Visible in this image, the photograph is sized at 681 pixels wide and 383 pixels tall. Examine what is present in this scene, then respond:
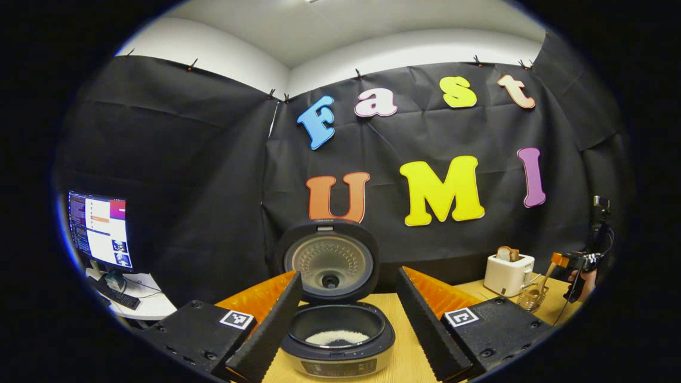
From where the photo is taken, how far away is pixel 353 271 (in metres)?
0.383

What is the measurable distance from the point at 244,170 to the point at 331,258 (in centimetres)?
79.8

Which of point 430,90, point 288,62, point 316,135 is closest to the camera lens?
point 430,90

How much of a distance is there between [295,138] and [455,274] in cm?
114.4

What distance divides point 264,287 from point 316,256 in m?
0.274

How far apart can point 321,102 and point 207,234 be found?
1.028 m

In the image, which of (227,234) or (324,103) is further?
(324,103)

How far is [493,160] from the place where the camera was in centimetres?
57.4

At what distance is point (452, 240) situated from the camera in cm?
61.4

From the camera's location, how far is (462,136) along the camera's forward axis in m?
0.649

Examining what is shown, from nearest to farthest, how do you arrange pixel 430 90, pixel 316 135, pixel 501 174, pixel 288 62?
pixel 501 174
pixel 430 90
pixel 316 135
pixel 288 62

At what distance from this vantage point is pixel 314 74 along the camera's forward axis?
1.673 meters

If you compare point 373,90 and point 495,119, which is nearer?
point 495,119

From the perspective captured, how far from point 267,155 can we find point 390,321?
3.639 feet

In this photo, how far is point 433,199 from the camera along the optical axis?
26.47 inches

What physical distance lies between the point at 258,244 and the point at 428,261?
822 millimetres

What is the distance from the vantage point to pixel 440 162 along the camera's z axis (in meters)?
0.679

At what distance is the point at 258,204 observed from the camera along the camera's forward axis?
3.161 ft

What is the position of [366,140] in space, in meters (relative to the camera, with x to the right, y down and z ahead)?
(0.120, -0.277, 0.867)

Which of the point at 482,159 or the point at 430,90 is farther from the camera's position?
the point at 430,90

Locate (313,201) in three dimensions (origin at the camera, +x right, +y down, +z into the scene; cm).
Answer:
(-13.3, 5.4, 90.9)

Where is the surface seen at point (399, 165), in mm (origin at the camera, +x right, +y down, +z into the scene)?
(246, -124, 758)

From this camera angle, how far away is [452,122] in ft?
2.219
